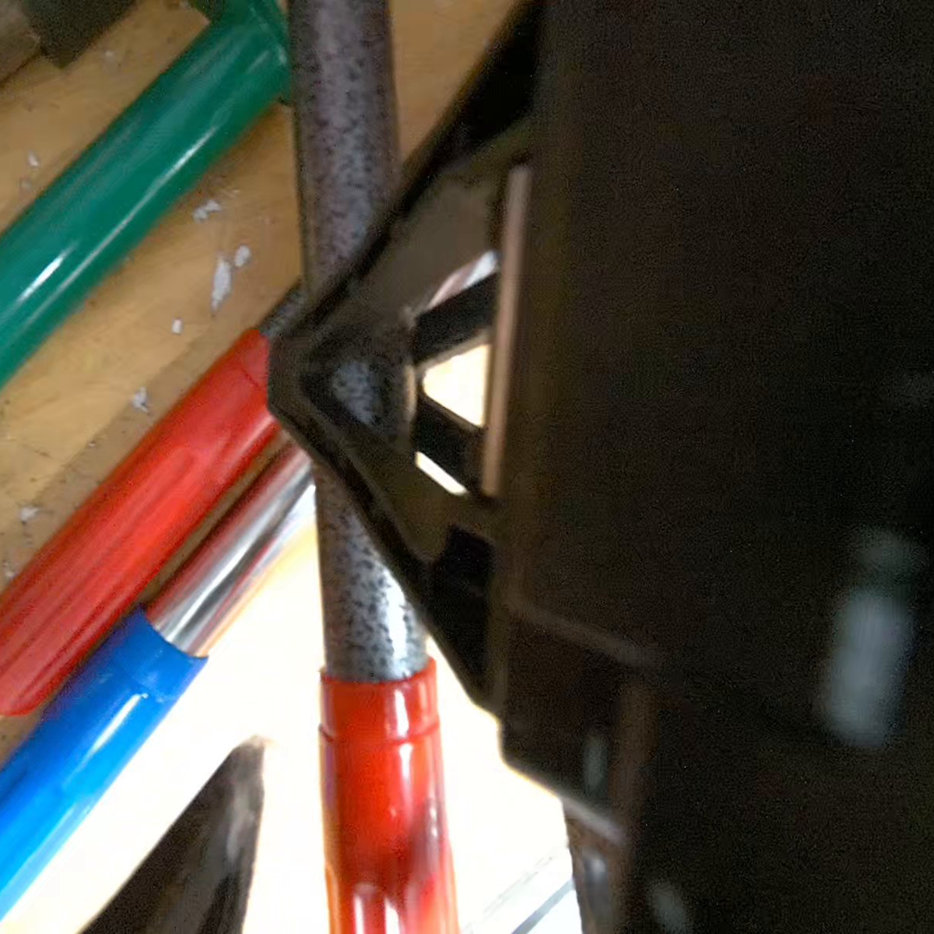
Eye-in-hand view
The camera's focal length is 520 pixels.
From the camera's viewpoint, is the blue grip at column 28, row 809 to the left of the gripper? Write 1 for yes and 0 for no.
1
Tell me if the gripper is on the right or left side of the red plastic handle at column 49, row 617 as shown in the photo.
right
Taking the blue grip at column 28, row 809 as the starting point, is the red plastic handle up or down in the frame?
up
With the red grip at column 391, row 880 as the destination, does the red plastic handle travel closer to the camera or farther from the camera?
closer
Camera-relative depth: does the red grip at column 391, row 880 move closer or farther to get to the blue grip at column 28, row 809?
farther
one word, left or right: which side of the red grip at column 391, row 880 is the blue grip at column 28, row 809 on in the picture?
left
